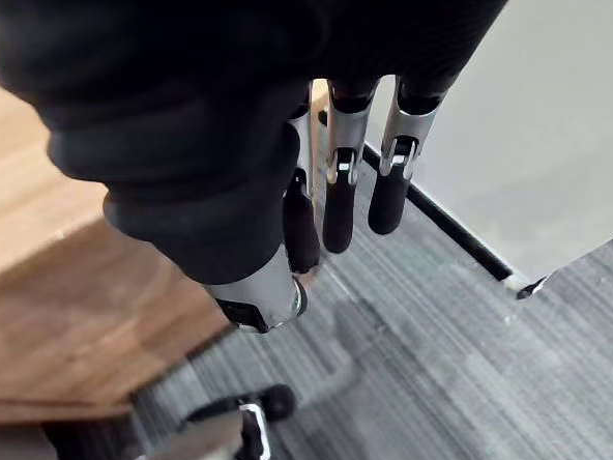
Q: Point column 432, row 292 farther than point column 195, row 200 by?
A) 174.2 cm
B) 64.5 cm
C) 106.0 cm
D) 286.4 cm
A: B
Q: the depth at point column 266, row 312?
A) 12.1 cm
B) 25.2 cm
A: A
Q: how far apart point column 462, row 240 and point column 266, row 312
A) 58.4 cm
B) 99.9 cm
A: A
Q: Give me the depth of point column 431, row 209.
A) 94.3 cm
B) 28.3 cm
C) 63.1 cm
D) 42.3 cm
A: C
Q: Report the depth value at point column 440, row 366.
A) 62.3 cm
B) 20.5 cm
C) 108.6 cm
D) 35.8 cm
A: A
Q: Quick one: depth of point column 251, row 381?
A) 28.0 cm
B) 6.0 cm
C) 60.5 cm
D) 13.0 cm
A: C
